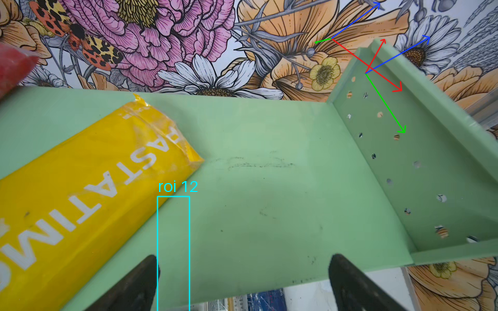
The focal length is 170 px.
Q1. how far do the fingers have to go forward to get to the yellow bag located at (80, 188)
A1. Approx. 0.034 m

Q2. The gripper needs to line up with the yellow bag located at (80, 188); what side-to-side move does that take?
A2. 0.105 m left

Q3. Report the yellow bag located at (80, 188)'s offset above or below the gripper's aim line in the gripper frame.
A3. 0.023 m up

